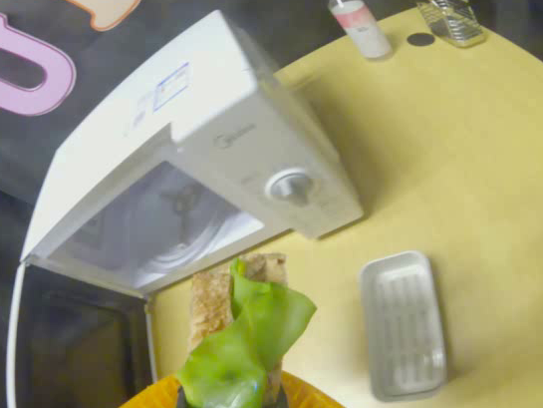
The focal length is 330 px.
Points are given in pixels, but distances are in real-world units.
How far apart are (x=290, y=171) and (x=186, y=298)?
0.32 metres

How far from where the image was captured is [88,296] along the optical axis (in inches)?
16.03

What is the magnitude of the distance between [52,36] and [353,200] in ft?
2.09

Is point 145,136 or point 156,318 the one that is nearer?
point 145,136

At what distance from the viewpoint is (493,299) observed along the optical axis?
0.841 feet

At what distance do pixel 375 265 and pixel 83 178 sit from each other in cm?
33.8

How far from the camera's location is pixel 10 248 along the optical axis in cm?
71.7

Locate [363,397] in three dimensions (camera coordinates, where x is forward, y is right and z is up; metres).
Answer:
(0.275, 0.108, -0.227)

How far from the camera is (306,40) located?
1.934ft

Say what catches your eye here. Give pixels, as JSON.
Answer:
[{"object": "wooden table", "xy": [514, 175]}]

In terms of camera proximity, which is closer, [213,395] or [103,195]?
[213,395]

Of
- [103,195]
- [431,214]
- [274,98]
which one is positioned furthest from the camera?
[431,214]

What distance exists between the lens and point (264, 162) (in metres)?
0.27

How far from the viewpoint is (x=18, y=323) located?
0.934ft

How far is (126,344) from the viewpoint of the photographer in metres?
0.42

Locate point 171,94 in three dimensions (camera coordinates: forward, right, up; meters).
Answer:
(0.287, -0.092, 0.124)

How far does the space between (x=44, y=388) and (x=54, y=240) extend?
0.731ft

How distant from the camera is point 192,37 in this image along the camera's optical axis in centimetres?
36.3
